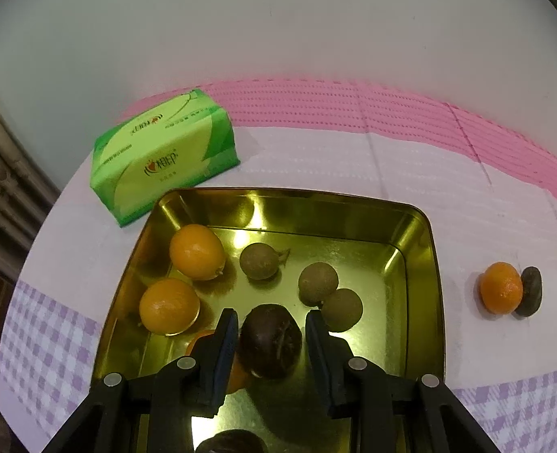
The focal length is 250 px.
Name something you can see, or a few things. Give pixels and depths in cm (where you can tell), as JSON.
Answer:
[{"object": "dark wrinkled fruit", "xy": [271, 341], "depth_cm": 11.3}, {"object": "loose orange", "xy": [500, 286]}, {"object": "small dark fruit", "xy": [530, 291]}, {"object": "gold tray", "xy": [416, 284], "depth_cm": 13.5}]

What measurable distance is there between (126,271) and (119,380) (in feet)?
0.273

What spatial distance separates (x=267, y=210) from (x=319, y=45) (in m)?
0.298

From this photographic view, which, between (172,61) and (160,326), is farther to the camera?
(172,61)

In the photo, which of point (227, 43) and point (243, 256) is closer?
point (243, 256)

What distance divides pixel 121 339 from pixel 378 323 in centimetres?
16.3

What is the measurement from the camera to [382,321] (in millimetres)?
144

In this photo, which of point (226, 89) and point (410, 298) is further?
point (226, 89)

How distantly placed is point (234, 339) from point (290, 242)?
0.310 feet

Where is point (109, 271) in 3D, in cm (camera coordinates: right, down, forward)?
(-14.8, 3.6, 18.0)

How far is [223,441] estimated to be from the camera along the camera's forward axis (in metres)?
0.096

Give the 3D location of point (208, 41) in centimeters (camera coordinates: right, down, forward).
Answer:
(-10.6, -29.9, 30.4)

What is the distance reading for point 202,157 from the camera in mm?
207

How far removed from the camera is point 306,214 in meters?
0.162

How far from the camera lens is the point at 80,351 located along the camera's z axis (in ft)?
0.452

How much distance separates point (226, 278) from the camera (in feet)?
0.556

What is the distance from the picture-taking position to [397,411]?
5.8cm

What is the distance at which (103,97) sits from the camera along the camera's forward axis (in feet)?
1.284
